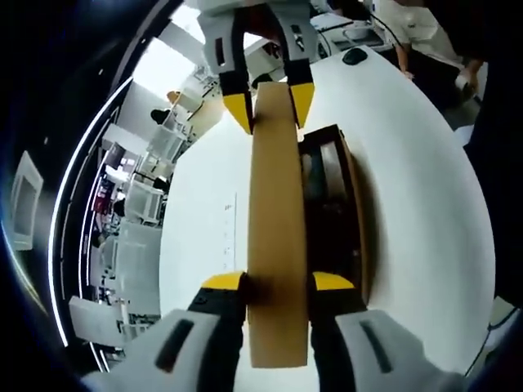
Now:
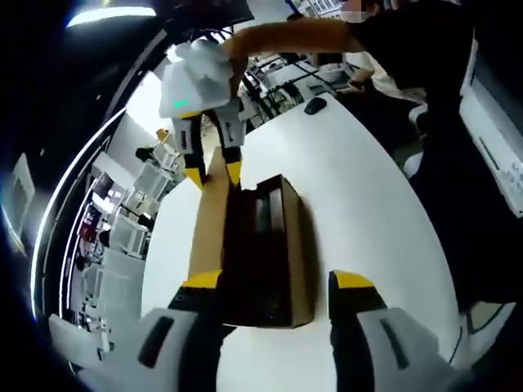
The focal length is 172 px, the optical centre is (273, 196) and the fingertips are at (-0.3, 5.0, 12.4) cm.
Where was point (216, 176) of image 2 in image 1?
[270, 116]
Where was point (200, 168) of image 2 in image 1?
[246, 97]
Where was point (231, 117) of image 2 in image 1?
[301, 20]
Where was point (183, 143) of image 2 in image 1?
[218, 58]
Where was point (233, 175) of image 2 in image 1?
[299, 107]
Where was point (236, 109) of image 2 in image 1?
[306, 12]
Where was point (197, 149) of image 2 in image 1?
[240, 67]
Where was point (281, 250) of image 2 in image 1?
[346, 216]
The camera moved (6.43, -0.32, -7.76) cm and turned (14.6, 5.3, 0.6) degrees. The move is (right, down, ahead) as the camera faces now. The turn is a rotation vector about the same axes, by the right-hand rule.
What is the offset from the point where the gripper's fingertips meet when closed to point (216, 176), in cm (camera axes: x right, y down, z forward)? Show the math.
Match in image 1: (270, 116)
Lens distortion: too large to triangulate
Depth by eye ≈ 24.7 cm
Right of the camera ≈ -8.6 cm
Down from the camera ≈ -3.0 cm
From the fingertips = (right, down, depth) - fingertips = (-8.6, -3.0, 24.7) - (-0.3, 5.0, 12.4) = (-8.3, -8.0, 12.3) cm
Would the fingertips close on that exact spot? no
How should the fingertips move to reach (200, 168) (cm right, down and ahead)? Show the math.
Match in image 1: (246, 97)
Lens distortion: too large to triangulate
Depth by eye ≈ 23.1 cm
Right of the camera ≈ -10.5 cm
Down from the camera ≈ -4.1 cm
From the fingertips = (right, down, depth) - fingertips = (-10.5, -4.1, 23.1) - (-0.3, 5.0, 12.4) = (-10.2, -9.1, 10.7) cm
Would the fingertips close on that exact spot? no
